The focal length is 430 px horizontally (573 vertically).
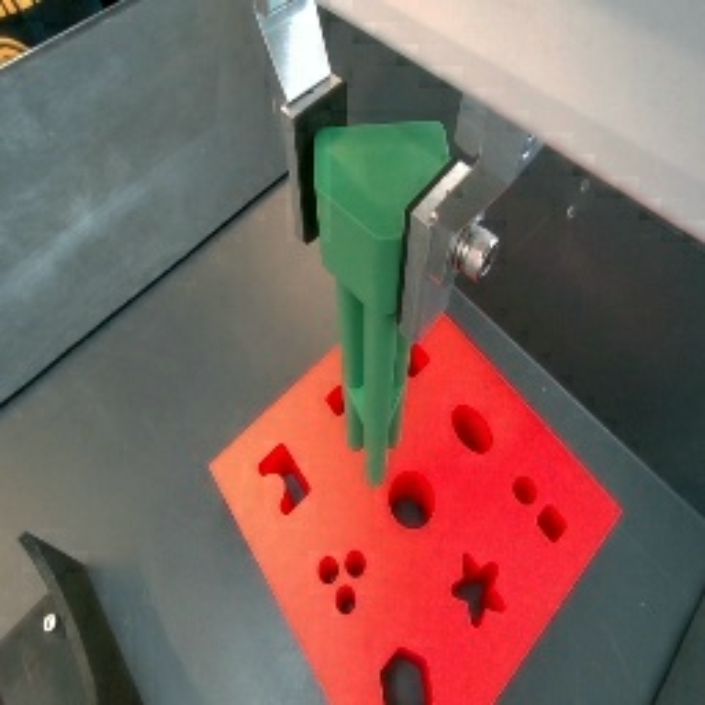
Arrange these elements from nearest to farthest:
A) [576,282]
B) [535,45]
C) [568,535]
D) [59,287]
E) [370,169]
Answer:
[535,45] → [370,169] → [568,535] → [576,282] → [59,287]

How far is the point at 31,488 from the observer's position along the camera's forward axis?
39.7 cm

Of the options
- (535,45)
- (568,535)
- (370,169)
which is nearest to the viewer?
(535,45)

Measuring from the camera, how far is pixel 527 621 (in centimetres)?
29.0

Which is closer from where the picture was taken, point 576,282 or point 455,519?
point 455,519

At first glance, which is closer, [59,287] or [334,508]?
[334,508]

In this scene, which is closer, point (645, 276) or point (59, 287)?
point (645, 276)

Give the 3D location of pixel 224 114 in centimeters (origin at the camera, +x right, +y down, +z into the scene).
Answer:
(-14.9, -22.1, 52.8)

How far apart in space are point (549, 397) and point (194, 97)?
470 millimetres

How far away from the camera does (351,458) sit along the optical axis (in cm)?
34.6

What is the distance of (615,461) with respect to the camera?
1.267 feet

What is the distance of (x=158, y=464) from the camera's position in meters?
0.40

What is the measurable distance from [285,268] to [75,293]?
22.6cm

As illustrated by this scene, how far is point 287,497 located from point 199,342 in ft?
0.60

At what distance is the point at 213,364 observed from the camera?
1.464 ft

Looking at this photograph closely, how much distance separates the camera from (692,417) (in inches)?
13.10

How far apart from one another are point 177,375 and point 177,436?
0.05 m

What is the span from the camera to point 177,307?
18.92 inches

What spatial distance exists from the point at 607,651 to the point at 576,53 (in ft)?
1.21

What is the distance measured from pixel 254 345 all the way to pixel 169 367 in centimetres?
9.0

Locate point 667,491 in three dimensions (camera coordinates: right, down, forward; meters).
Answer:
(0.283, 0.092, 0.373)

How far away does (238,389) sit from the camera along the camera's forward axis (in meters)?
0.43

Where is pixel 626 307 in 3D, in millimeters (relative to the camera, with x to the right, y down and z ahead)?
(223, -27, 337)
